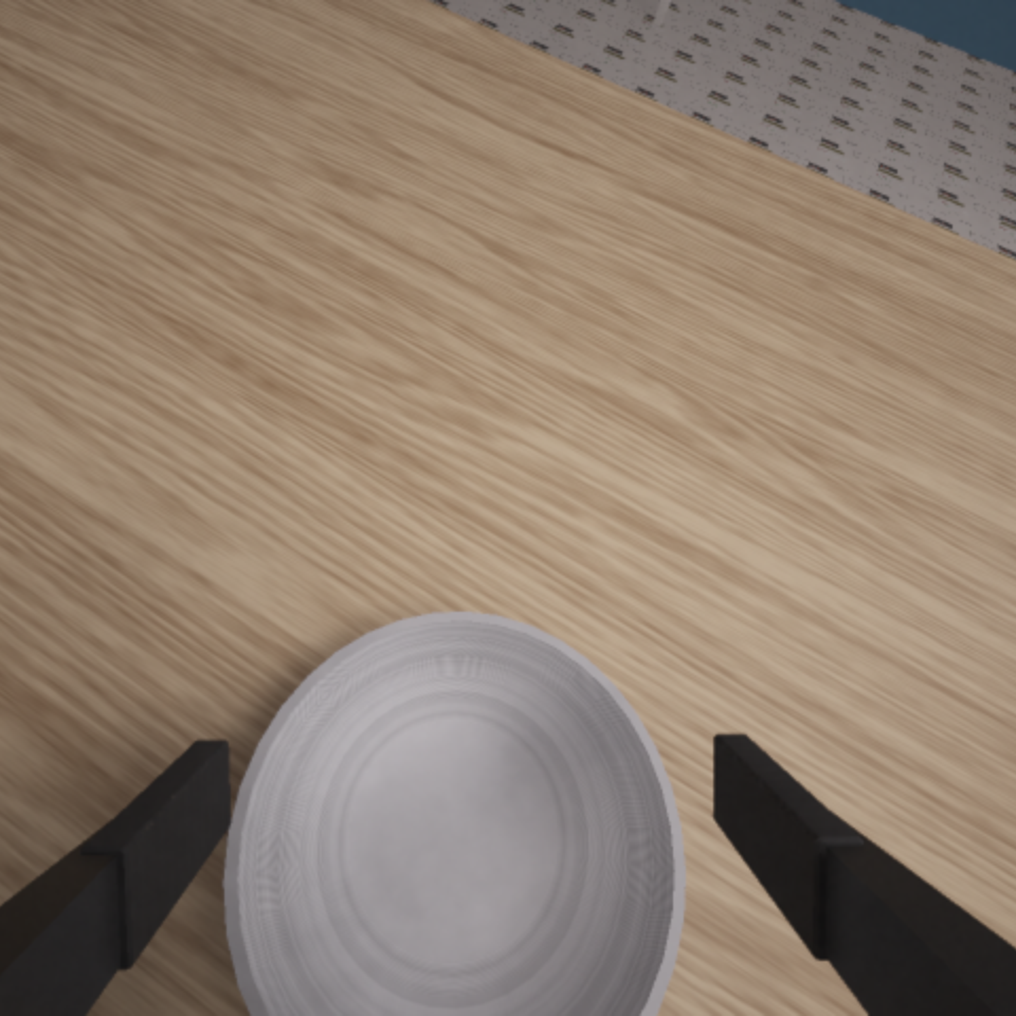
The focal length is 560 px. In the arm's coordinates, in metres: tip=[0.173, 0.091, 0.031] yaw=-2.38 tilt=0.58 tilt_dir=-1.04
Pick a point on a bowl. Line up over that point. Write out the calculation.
Bowl: pixel (456, 835)
Where the gripper would land: (443, 795)
Offset right in the image: about 0.004 m
Offset up in the image: about -0.011 m
Image right, in the arm's axes = (cos(yaw), sin(yaw)) = (cos(-2.38), sin(-2.38)) = (-0.724, -0.690)
Image up, in the arm's axes = (-sin(yaw), cos(yaw)) = (0.690, -0.724)
Move = offset right * image right + offset up * image up = 0.004 * (-0.724, -0.690) + (-0.011) * (0.690, -0.724) = (-0.010, 0.005) m
Target = tip + move = (0.173, 0.091) + (-0.010, 0.005) = (0.163, 0.096) m
Distance to move = sqrt((-0.010)^2 + 0.005^2) = 0.011 m
Lined up before moving (within 0.02 m)? 0.011 < 0.02, so yes
